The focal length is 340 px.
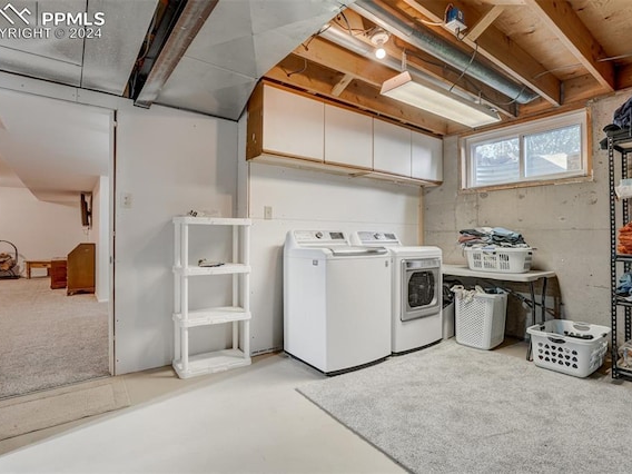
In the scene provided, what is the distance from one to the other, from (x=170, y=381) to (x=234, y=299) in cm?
83

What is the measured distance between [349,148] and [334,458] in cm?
252

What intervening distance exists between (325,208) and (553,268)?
2315 millimetres

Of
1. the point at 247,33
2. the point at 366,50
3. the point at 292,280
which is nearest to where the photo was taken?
the point at 247,33

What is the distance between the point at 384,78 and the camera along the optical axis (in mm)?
2937

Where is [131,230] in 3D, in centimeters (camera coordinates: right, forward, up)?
(-142, 266, 5)

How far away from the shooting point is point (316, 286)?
265 cm

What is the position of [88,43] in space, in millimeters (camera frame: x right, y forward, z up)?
(-1249, 1896, 1061)

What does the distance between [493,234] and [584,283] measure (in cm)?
91

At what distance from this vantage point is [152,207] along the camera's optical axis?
275 cm

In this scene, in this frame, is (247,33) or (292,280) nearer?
(247,33)

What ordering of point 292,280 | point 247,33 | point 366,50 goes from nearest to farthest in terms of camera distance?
point 247,33 < point 366,50 < point 292,280

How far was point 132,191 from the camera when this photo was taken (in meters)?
2.67

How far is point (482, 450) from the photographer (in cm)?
165

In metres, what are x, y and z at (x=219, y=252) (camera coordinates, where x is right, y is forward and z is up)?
(-0.85, 3.04, -0.13)

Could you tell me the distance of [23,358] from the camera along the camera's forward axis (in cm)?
294

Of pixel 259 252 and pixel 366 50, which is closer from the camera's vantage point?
pixel 366 50

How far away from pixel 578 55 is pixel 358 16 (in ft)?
5.09

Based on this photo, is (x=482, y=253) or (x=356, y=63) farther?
(x=482, y=253)

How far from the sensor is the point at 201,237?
9.66 ft

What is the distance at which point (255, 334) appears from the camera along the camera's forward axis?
307cm

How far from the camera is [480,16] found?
222 centimetres

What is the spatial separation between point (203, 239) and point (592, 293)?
3.52 meters
